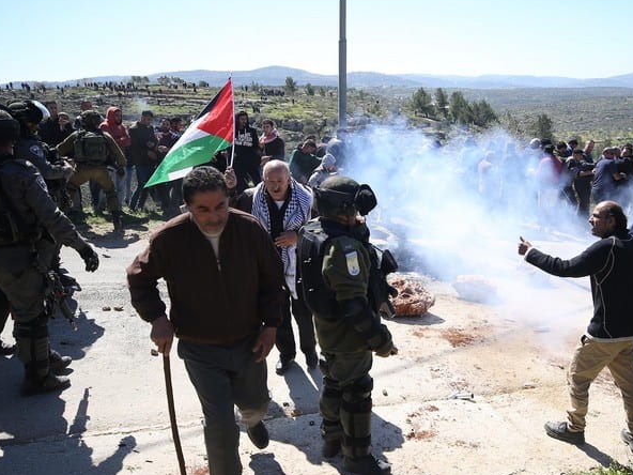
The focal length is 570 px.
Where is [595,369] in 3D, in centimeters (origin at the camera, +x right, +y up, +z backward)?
(216, -103, -410)

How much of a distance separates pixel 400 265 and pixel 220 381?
5.78 metres

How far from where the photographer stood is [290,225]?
5.39 meters

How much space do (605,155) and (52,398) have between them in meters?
12.2

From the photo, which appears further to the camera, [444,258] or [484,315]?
[444,258]

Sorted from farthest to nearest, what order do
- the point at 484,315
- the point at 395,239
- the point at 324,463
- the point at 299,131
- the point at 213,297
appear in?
the point at 299,131, the point at 395,239, the point at 484,315, the point at 324,463, the point at 213,297

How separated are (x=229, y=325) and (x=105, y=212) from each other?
9373 mm

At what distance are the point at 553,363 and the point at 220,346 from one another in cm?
384

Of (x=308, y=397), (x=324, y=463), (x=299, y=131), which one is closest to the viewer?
(x=324, y=463)

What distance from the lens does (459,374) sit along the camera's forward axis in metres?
5.45

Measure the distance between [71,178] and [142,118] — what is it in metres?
2.11

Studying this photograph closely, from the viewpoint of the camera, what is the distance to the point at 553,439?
436 centimetres

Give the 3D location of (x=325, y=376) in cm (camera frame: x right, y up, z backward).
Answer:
(9, -96, -397)

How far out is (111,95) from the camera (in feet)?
98.5

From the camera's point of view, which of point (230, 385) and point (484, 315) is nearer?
point (230, 385)

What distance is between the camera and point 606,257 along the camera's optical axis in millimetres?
3773

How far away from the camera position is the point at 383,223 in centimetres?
1182

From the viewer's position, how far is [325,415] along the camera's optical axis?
4088mm

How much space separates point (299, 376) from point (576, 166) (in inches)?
404

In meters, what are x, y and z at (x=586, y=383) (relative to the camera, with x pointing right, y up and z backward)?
(2.12, -1.15, -4.16)

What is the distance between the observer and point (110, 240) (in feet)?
33.4

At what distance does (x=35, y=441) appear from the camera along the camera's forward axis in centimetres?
449

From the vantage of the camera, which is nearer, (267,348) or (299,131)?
(267,348)
